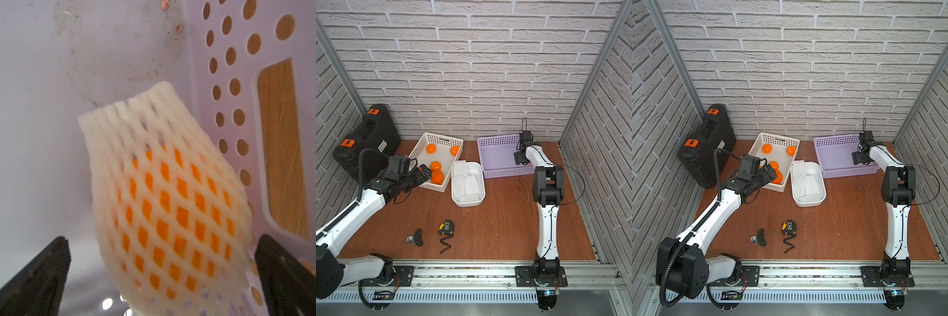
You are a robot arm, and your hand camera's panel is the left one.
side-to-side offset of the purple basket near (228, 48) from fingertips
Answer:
Roughly 3.1 centimetres to the right for the purple basket near (228, 48).
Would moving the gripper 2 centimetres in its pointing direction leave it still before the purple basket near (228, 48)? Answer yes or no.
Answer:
yes
